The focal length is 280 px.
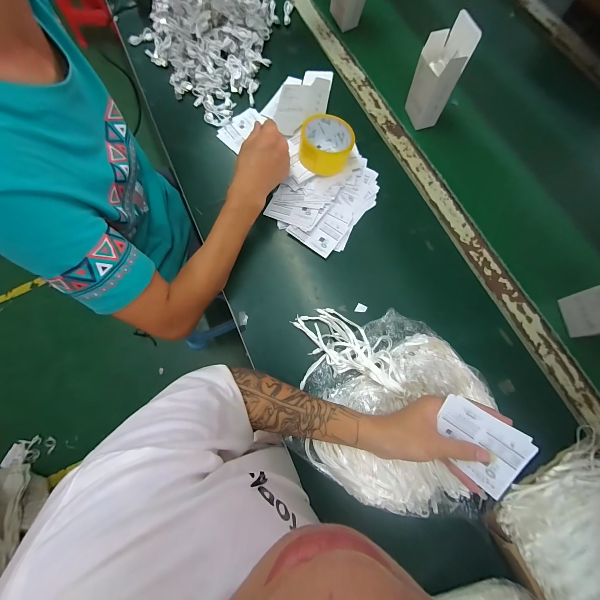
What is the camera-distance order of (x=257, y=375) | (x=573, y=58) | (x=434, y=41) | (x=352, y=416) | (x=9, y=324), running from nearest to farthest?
(x=352, y=416), (x=257, y=375), (x=434, y=41), (x=573, y=58), (x=9, y=324)

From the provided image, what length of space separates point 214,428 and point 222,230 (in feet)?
0.93

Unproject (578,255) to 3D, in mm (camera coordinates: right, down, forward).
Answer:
(473, -75, 474)

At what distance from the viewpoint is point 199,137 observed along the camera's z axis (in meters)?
0.57

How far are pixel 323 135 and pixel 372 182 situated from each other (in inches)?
5.04

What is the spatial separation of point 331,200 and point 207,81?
0.38 m

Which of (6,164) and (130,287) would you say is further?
(130,287)

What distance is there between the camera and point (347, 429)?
1.149 ft

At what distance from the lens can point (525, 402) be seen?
399mm

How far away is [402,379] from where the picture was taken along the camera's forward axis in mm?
378

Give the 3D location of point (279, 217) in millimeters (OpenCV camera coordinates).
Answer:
(-38, -151, 509)

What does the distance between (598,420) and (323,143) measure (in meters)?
0.62

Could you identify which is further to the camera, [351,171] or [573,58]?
[573,58]

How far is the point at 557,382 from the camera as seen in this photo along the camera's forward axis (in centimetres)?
41.3

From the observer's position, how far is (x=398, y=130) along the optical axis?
1.805 feet

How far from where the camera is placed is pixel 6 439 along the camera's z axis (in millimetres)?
1093

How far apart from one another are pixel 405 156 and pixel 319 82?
247 mm

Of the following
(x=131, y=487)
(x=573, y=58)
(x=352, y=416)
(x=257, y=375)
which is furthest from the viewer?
(x=573, y=58)

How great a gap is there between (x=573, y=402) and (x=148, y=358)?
133.2cm

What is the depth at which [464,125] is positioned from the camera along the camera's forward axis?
2.309 ft

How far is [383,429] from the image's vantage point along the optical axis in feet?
1.10

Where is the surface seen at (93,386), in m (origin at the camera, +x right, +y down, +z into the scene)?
(-0.878, 0.368, 1.187)

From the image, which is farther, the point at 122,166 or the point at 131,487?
the point at 122,166
